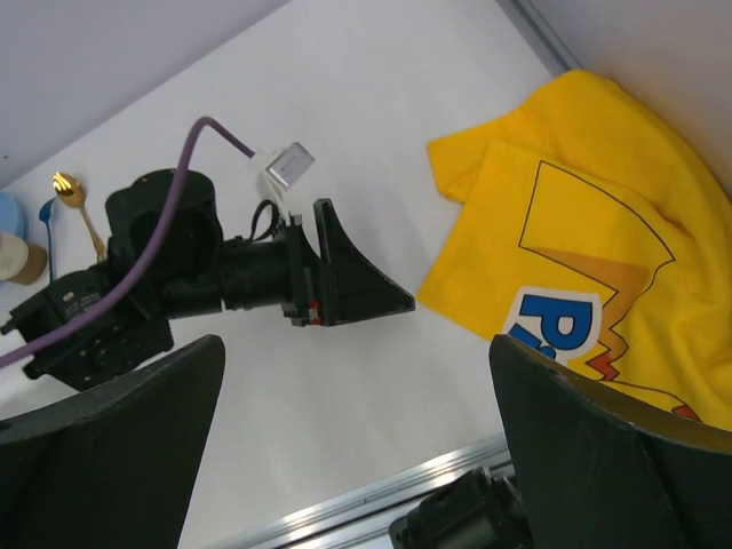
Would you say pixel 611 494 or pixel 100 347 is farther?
pixel 100 347

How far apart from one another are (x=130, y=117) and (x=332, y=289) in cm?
62.5

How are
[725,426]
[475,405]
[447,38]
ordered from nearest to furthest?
[725,426] < [475,405] < [447,38]

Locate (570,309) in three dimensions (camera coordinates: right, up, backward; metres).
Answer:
(0.201, -0.030, -0.438)

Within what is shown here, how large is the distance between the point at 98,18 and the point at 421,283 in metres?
0.612

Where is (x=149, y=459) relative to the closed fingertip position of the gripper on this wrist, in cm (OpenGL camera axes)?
(-4.4, -2.0, 5.1)

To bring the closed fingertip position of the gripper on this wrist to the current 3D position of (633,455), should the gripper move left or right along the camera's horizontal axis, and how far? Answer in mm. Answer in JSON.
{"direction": "right", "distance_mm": 47}

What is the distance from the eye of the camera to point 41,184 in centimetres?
79.6

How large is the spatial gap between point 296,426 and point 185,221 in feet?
0.924

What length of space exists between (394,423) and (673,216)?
329mm

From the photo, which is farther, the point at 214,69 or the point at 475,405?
the point at 214,69

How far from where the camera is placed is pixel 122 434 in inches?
3.42

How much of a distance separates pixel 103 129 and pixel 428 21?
0.582 meters

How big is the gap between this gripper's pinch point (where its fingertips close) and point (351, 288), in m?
0.224

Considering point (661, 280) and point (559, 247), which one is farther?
point (559, 247)

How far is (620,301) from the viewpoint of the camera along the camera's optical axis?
42.0 centimetres

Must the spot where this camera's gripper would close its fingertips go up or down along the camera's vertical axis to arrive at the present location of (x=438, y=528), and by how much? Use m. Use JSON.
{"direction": "down", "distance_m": 0.146}

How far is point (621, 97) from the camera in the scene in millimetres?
447

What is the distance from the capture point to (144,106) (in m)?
0.760

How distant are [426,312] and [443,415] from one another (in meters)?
0.108

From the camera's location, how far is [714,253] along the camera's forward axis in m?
0.363

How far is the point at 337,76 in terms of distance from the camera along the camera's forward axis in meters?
0.634

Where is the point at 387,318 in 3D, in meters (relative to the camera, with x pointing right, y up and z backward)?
(0.024, -0.045, -0.500)

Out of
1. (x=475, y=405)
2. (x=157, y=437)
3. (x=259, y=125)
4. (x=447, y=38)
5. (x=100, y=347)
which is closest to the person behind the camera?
(x=157, y=437)

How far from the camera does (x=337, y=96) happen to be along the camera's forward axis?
622mm

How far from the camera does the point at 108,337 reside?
30.3 cm

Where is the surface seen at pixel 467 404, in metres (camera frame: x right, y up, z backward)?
(0.101, -0.126, -0.446)
